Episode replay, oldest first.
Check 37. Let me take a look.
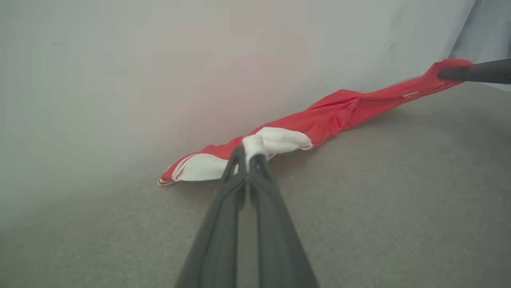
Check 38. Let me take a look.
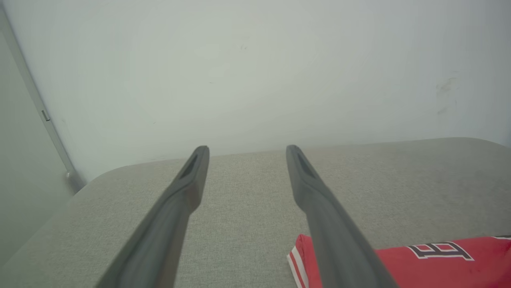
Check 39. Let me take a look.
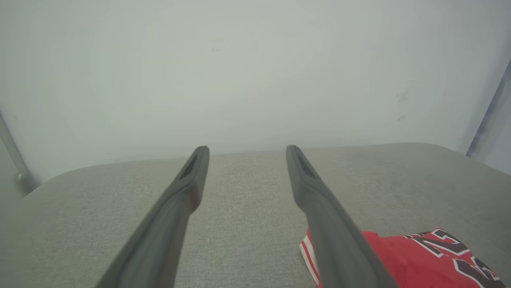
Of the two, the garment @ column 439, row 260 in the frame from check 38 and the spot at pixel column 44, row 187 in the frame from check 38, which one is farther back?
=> The spot at pixel column 44, row 187 in the frame from check 38
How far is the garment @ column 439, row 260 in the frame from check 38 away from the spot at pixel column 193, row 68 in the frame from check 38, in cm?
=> 66.7 cm
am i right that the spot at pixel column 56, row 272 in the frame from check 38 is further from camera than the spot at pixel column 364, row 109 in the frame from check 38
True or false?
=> False
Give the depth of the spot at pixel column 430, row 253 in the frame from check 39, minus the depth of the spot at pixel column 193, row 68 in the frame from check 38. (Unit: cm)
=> -39.2 cm
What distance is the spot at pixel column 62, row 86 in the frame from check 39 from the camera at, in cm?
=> 55.2 cm
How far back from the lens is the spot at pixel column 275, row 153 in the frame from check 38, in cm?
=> 50.0 cm
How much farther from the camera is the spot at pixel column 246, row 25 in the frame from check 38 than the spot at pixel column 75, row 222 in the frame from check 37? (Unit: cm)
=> 34.3 cm
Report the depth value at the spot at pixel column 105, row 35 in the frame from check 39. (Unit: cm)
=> 52.5 cm
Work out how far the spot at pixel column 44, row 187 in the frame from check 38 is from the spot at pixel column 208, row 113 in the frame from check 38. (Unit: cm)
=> 59.0 cm
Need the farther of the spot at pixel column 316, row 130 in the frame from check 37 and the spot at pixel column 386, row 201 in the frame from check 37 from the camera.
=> The spot at pixel column 316, row 130 in the frame from check 37
